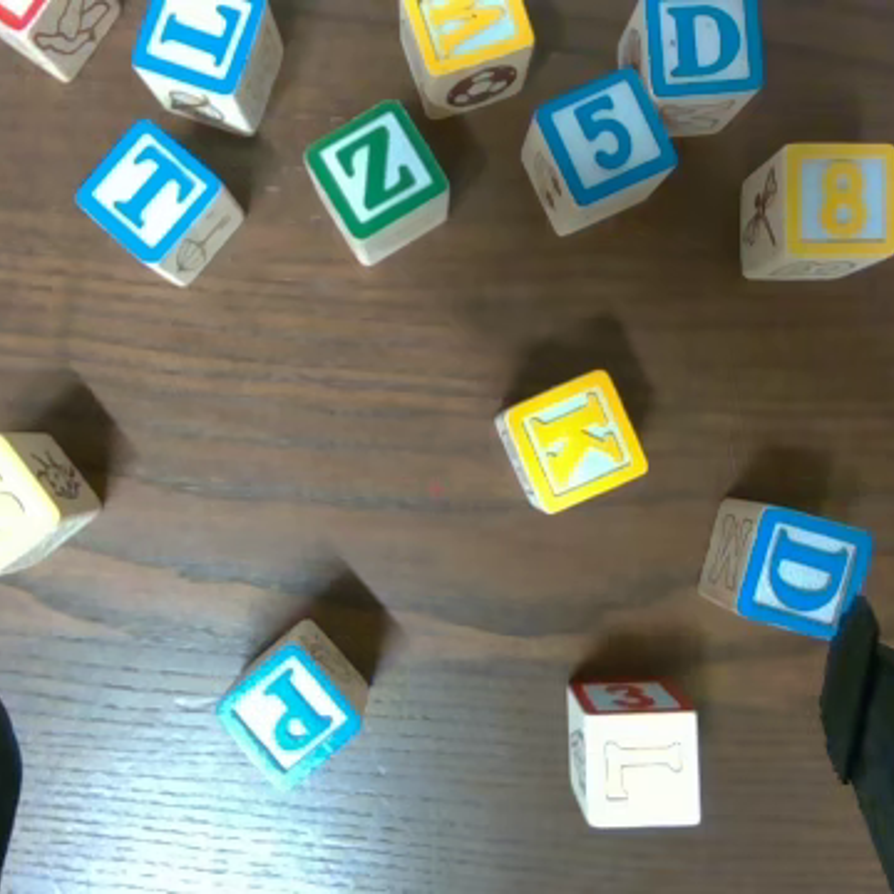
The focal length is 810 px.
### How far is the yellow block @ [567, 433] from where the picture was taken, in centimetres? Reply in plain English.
The yellow block @ [567, 433] is at a depth of 21.3 cm.

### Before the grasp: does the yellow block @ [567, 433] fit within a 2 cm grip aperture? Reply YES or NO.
NO.

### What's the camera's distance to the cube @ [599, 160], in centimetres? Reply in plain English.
In camera coordinates, the cube @ [599, 160] has a depth of 21.4 cm.

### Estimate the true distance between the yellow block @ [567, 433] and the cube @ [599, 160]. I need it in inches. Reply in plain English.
In the real scene, the yellow block @ [567, 433] and the cube @ [599, 160] are separated by 2.9 in, point to point.

